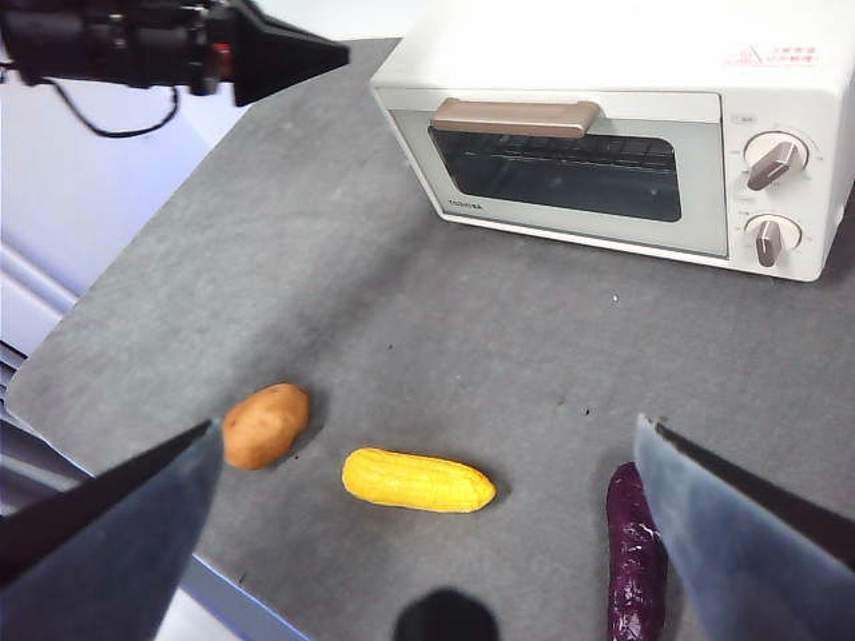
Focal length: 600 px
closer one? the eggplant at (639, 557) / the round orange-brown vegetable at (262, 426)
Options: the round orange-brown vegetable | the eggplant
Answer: the eggplant
